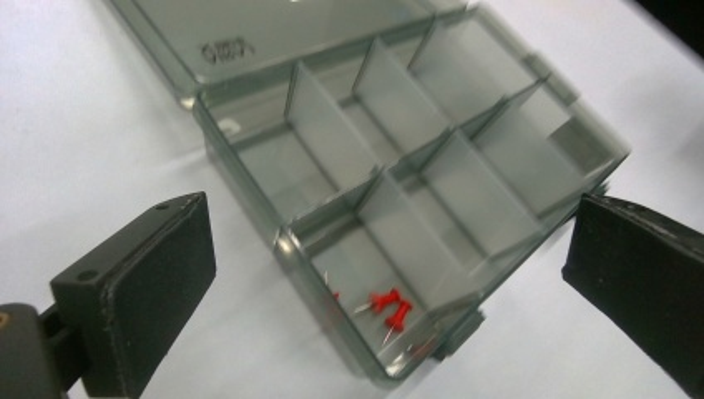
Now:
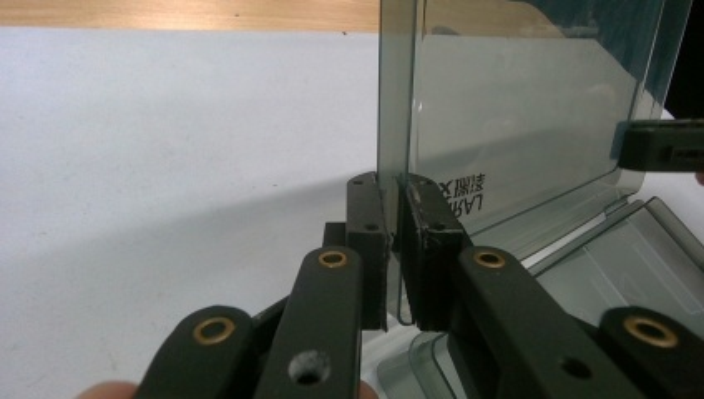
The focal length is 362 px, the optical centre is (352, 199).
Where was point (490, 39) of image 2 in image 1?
out of view
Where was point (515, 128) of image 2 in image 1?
out of view
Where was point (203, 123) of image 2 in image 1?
out of view
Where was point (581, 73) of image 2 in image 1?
out of view
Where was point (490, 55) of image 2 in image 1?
out of view
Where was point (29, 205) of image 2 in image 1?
out of view
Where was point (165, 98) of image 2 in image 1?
out of view
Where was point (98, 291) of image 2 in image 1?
out of view
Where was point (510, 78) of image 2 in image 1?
out of view
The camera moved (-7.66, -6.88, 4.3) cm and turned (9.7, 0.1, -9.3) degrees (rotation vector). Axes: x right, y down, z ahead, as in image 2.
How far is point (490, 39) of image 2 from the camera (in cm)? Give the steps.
Match in image 1: out of view, so can't triangulate
Depth ≈ 14.6 cm
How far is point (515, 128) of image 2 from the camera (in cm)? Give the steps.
Match in image 1: out of view, so can't triangulate
Depth ≈ 17.1 cm
